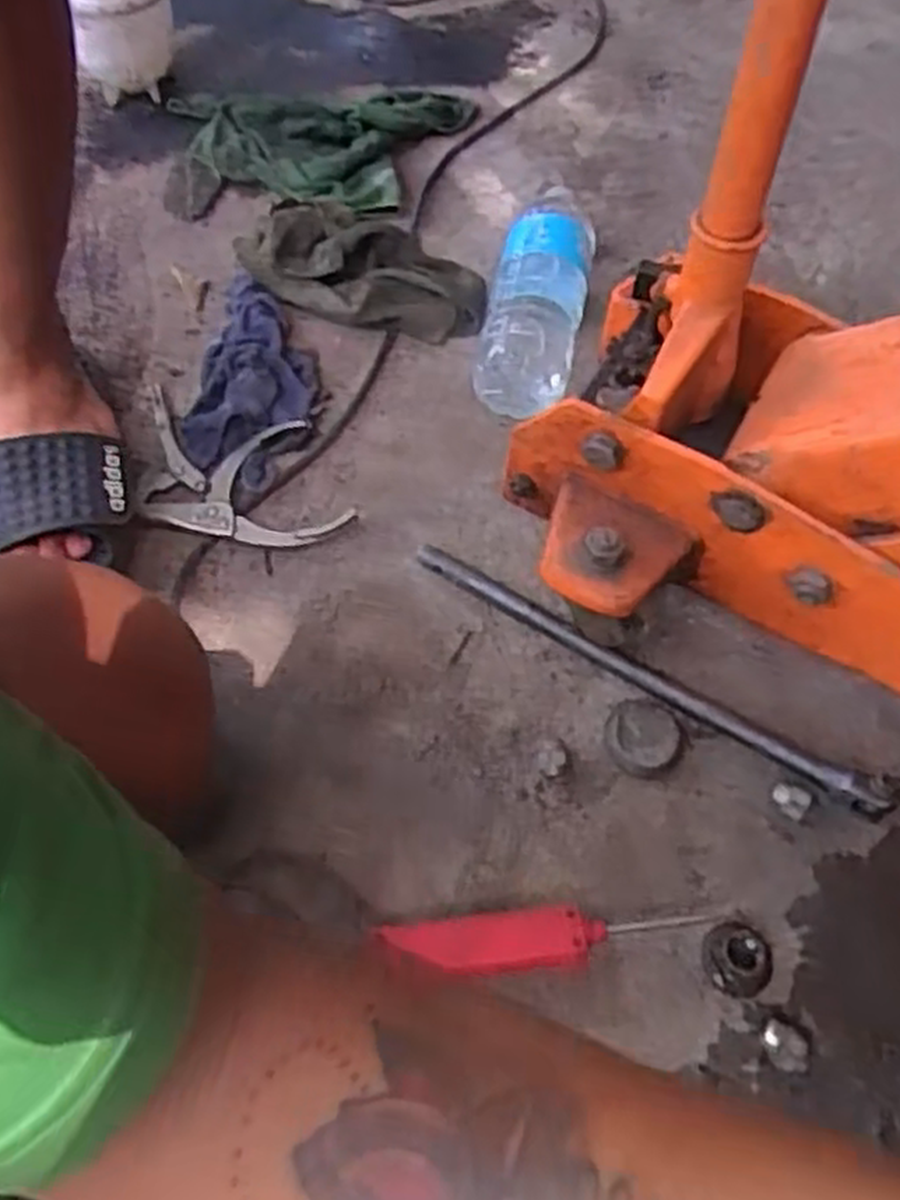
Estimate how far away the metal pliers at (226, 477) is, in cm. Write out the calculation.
Edges: (151, 476), (350, 524)
Physical size parallel to the image plane ≈ 16.4 cm
Apparent size = √((350 - 151)² + (524 - 476)²) = 205 px
Focal length ≈ 1000 px
Depth = focal length · physical size / apparent size = 1000 · 16.4 / 205 = 80.0 cm
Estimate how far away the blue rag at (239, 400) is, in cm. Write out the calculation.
Edges: (276, 299), (208, 476)
Physical size parallel to the image plane ≈ 16.3 cm
Apparent size = √((276 - 208)² + (476 - 299)²) = 190 px
Depth = focal length · physical size / apparent size = 1000 · 16.3 / 190 = 85.8 cm
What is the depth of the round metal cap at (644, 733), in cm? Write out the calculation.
Edges: (604, 736), (686, 736)
Physical size parallel to the image plane ≈ 5.5 cm
Apparent size = 686 - 604 = 82 px
Depth = focal length · physical size / apparent size = 1000 · 5.5 / 82 = 67.1 cm
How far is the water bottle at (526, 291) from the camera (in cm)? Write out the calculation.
Edges: (561, 188), (511, 420)
Physical size parallel to the image plane ≈ 20.9 cm
Apparent size = √((561 - 511)² + (420 - 188)²) = 237 px
Depth = focal length · physical size / apparent size = 1000 · 20.9 / 237 = 88.2 cm
